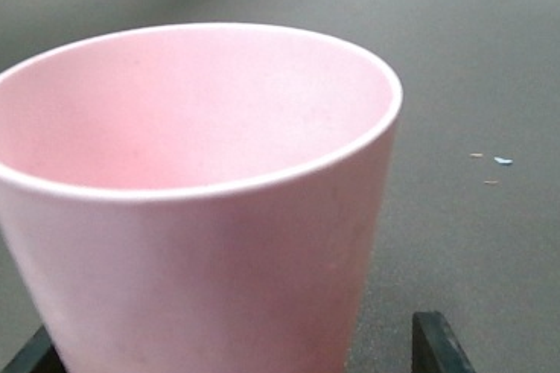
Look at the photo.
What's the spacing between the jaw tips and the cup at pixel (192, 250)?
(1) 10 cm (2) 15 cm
(1)
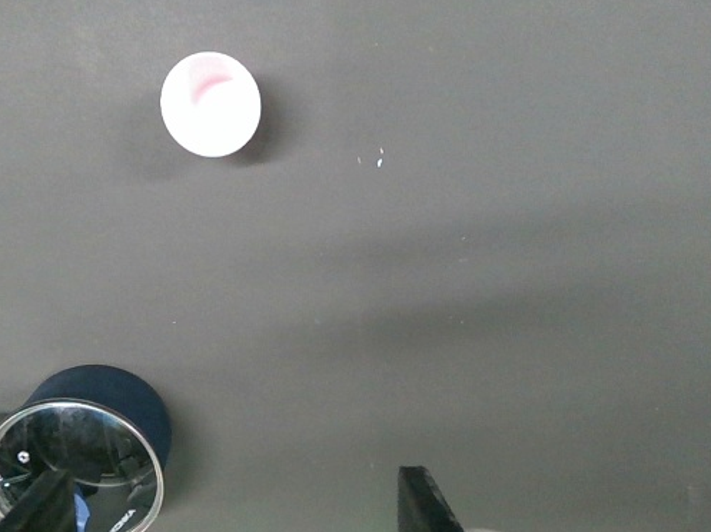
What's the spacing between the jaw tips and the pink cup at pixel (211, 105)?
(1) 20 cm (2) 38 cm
(2)
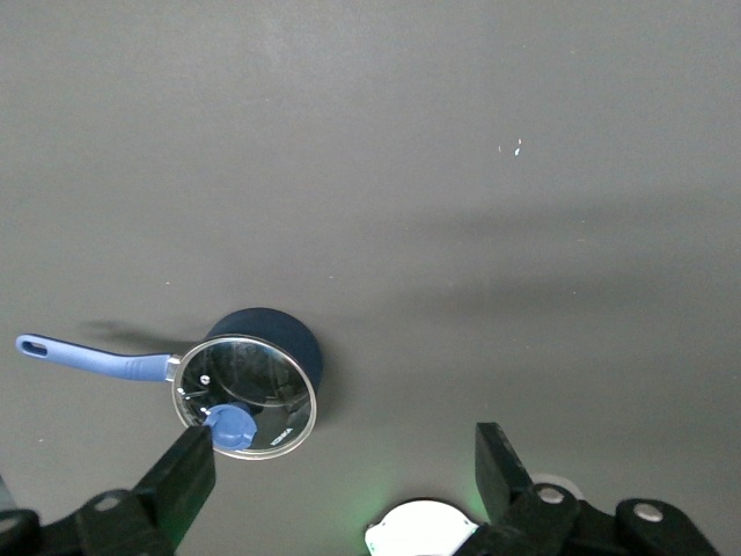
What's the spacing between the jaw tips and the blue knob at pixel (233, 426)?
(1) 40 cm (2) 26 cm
(1)
